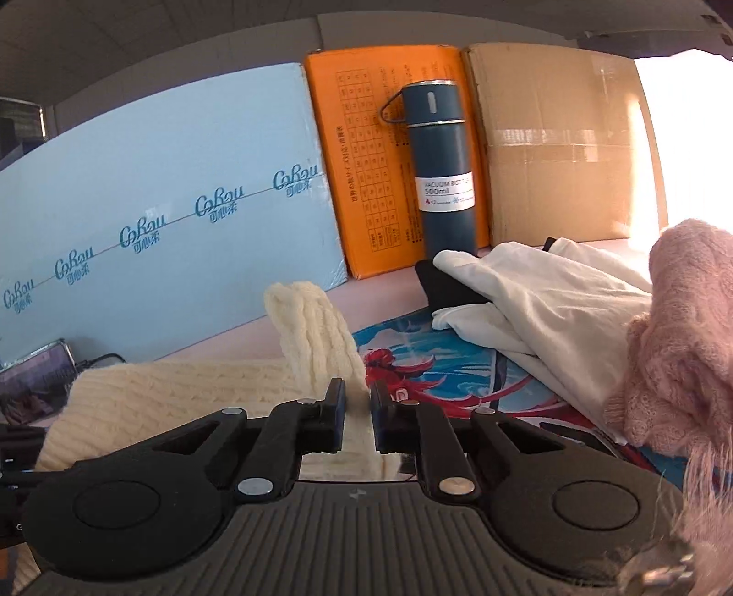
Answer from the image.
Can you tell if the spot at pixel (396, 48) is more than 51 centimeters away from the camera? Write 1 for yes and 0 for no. 0
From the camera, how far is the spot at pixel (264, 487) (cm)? 5.7 centimeters
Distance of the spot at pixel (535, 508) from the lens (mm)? 47 millimeters
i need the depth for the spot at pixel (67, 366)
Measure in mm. 265 millimeters
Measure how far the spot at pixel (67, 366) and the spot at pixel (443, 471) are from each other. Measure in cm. 38.7 centimeters
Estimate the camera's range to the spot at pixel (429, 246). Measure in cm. 39.3 centimeters
